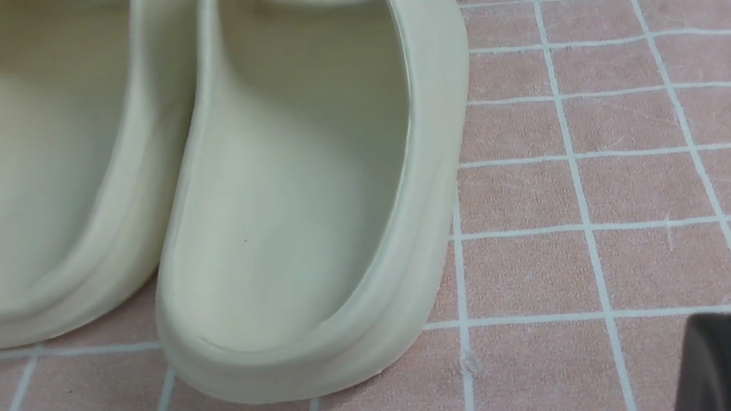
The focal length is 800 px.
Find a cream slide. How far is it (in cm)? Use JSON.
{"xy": [309, 236], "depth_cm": 28.2}
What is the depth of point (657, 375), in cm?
25.5
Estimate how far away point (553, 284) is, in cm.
28.3
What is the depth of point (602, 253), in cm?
29.1
